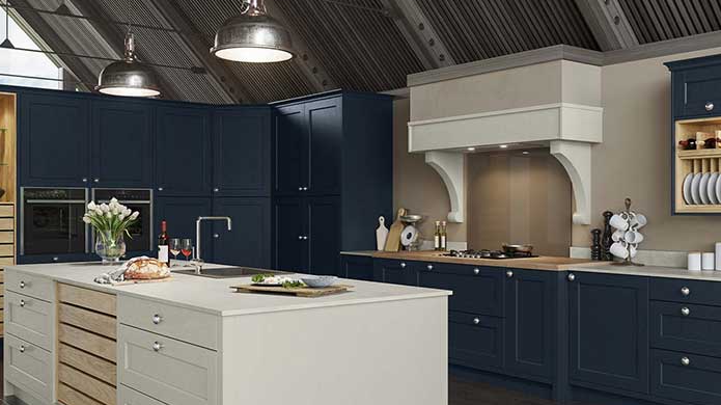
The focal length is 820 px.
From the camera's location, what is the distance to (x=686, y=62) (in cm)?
505

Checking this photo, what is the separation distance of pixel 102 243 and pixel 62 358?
0.90 m

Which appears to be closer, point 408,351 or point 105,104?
point 408,351

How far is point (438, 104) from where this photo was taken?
21.9 ft

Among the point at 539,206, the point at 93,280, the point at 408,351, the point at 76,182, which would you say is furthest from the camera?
the point at 76,182

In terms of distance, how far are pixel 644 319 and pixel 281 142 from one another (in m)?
4.38

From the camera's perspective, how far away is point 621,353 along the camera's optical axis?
17.1 feet

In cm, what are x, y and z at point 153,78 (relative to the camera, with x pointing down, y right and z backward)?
(-73, -123, -492)

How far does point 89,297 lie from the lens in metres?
4.38

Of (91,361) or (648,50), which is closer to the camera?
(91,361)

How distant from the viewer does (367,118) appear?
7.70 m

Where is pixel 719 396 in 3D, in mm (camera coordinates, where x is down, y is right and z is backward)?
(1108, 2056, -4641)

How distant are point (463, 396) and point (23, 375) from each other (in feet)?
9.40

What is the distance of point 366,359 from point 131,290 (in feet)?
4.03

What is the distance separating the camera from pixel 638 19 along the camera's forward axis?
574 cm

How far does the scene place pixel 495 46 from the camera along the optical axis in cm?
684

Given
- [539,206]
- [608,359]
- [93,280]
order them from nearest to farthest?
[93,280] < [608,359] < [539,206]

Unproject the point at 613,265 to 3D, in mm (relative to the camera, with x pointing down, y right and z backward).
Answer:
(433, 1748, -5626)

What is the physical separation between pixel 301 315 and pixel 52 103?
4.95 m

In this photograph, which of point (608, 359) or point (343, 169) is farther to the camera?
point (343, 169)

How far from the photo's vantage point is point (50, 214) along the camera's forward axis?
7.47 meters

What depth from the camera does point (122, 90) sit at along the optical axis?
16.0 ft

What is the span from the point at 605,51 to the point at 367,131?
2469 millimetres
